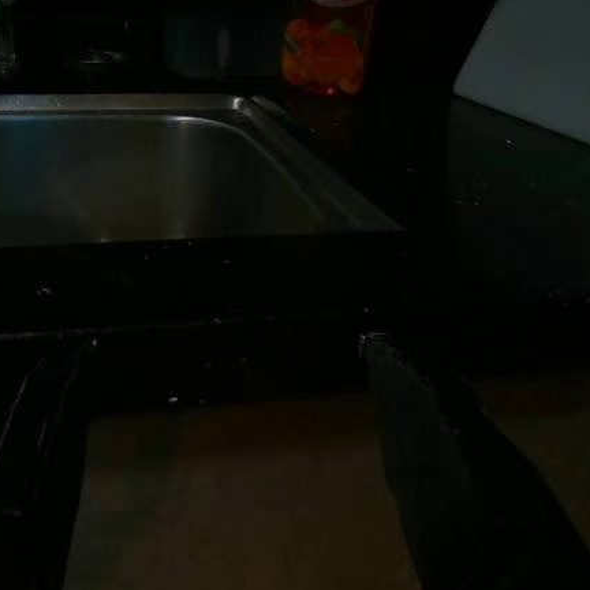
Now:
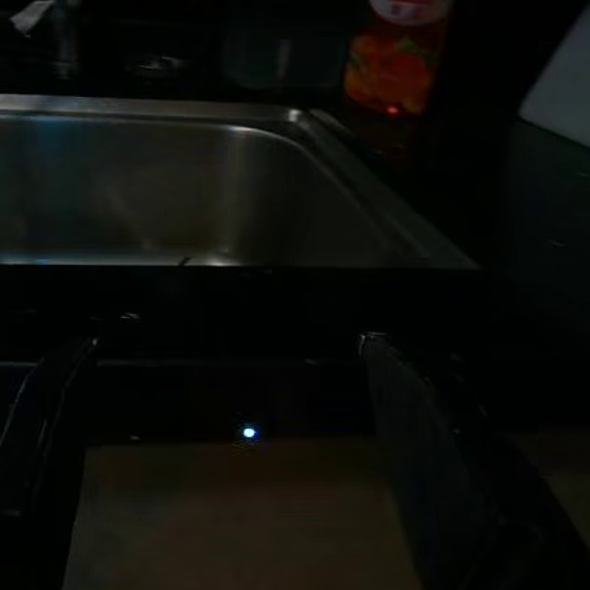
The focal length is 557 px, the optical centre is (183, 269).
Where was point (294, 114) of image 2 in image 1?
[236, 101]
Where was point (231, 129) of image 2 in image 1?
[175, 119]
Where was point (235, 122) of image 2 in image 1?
[180, 112]
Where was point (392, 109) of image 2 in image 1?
[330, 91]
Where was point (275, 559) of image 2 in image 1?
[231, 532]
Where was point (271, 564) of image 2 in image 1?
[227, 537]
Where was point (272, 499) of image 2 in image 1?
[220, 471]
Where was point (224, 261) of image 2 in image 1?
hidden
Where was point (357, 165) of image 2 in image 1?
[295, 146]
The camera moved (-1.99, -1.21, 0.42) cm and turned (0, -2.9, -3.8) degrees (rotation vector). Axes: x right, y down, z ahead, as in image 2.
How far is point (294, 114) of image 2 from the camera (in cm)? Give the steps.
In image 1: (236, 101)
Lens distortion: small
With the camera's turn undone = (236, 101) rotated by (0, 2.9, 3.8) degrees = (276, 105)
Parallax in x = 276 - 294 = -18 px
Pixels from centre = 276 - 183 = 93 px
Depth = (focal length · move right - pixels from centre · move ahead) / parallax = (557 · (-1.99) - 93 · 0.42) / (-18) = (-1108.43 - 39.06) / (-18) = -1147.49 / (-18) = 63.7 cm
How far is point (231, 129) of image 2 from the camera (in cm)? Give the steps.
In image 1: (175, 119)
Lens distortion: small
With the camera's turn undone = (175, 119) rotated by (0, 2.9, 3.8) degrees = (213, 120)
Parallax in x = 213 - 231 = -18 px
Pixels from centre = 213 - 183 = 30 px
Depth = (focal length · move right - pixels from centre · move ahead) / parallax = (557 · (-1.99) - 30 · 0.42) / (-18) = (-1108.43 - 12.6) / (-18) = -1121.03 / (-18) = 62.3 cm
